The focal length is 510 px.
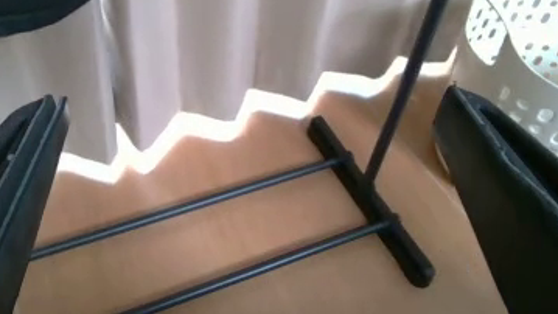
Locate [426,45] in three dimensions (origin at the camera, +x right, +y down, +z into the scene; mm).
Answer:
(213, -163, 757)

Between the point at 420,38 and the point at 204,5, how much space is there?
0.37 m

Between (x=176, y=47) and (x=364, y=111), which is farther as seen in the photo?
(x=364, y=111)

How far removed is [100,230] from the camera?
90.7 cm

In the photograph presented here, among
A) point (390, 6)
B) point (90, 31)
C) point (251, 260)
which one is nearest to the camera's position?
point (90, 31)

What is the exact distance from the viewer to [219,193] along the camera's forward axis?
1000mm

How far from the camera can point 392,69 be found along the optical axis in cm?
125.6

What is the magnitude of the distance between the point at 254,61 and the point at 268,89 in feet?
0.29

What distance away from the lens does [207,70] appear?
0.99 m

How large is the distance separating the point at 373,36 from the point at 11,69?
2.521 ft

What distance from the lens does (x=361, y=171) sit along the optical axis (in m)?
1.10

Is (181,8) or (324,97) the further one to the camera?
(324,97)

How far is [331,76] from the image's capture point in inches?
49.26

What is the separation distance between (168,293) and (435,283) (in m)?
0.47

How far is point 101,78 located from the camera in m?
0.84

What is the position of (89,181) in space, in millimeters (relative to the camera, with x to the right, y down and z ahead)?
(-389, 50, 1000)

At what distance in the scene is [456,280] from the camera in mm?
952

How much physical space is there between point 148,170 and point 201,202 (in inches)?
5.80

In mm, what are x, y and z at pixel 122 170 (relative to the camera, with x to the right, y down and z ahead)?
(-326, 27, 1019)

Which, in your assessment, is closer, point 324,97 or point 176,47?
point 176,47

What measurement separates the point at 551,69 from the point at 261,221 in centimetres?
72.5

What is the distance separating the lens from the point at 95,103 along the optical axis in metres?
0.88

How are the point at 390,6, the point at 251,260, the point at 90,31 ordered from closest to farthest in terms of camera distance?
1. the point at 90,31
2. the point at 251,260
3. the point at 390,6
